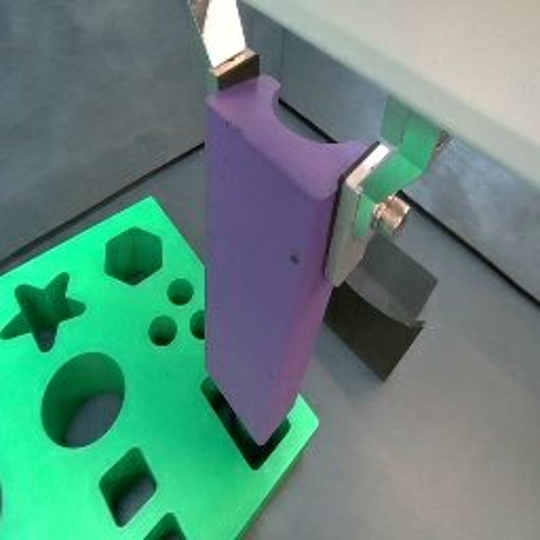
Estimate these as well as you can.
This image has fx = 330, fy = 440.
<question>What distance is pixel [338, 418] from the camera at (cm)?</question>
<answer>30.2</answer>
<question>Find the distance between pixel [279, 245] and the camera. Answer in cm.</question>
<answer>12.4</answer>
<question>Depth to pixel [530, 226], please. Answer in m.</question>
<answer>0.416</answer>
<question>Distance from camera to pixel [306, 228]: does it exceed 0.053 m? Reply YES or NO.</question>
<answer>YES.</answer>
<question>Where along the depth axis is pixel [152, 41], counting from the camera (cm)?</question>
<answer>41.3</answer>
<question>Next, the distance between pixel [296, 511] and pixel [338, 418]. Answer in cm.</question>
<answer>7.4</answer>
